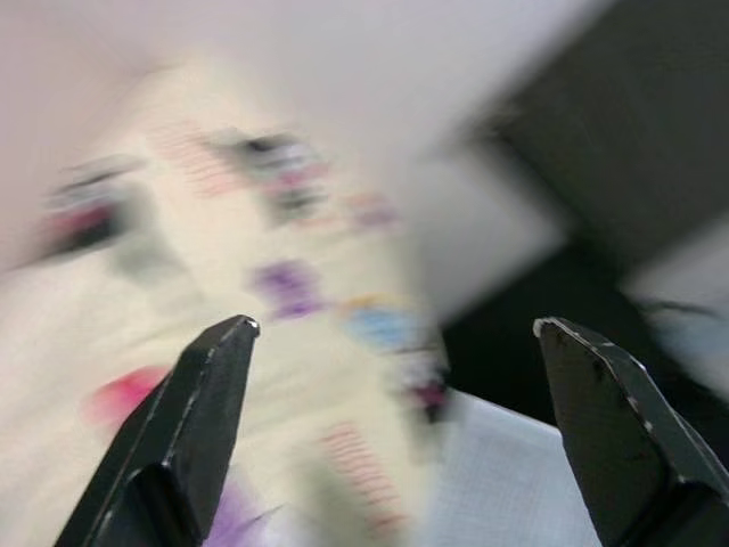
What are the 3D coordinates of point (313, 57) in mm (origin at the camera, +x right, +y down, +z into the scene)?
(-103, -408, 883)

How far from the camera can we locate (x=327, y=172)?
1.04 metres

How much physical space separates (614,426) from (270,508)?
0.42m

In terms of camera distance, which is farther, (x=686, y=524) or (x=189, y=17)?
(x=189, y=17)

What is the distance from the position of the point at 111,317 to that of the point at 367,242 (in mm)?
618

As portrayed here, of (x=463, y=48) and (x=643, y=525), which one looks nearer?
(x=643, y=525)

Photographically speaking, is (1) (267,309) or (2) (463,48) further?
(2) (463,48)

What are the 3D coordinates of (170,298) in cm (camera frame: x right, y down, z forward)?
(-21.8, 3.0, 51.3)

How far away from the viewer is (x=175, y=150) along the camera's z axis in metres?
0.75

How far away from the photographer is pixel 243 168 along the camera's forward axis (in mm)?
855

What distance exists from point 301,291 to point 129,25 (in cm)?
57.5

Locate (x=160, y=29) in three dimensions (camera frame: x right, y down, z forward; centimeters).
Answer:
(-37.3, -43.5, 82.9)

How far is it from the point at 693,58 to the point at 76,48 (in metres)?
1.18

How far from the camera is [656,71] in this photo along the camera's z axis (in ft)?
3.07

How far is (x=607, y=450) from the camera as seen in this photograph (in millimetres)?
83

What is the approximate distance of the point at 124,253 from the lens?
50.2 cm

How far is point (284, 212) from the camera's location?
85.7 centimetres

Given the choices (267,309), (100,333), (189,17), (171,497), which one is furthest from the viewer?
(189,17)

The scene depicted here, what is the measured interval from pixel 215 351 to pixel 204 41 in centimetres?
91.7

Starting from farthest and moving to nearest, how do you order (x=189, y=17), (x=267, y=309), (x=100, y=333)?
(x=189, y=17) → (x=267, y=309) → (x=100, y=333)

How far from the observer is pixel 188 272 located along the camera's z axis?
56.1 centimetres

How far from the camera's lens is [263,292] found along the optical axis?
65.6 centimetres

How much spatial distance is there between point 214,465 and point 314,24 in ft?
3.00
